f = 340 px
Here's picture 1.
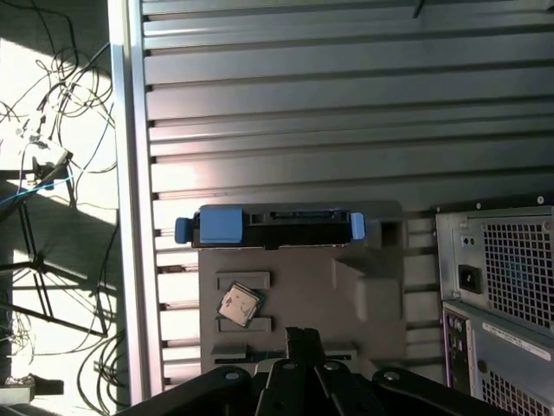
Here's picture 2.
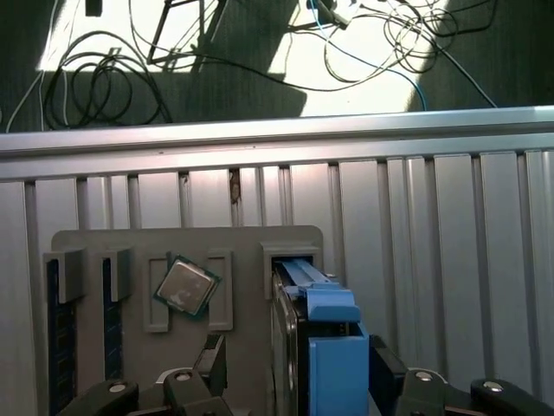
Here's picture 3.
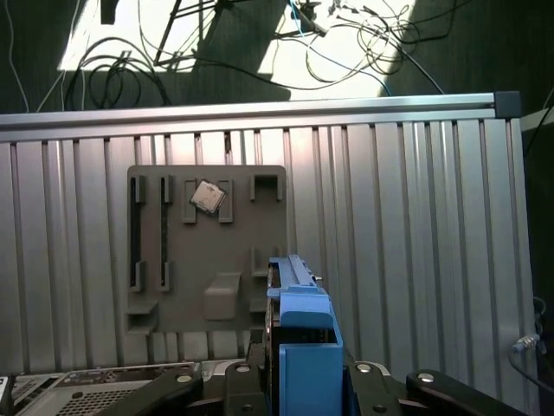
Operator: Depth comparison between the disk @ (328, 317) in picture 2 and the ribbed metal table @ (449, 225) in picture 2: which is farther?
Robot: the ribbed metal table
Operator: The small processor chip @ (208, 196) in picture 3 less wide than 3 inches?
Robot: yes
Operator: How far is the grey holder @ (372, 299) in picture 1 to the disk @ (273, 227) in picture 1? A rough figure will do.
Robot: 3 inches
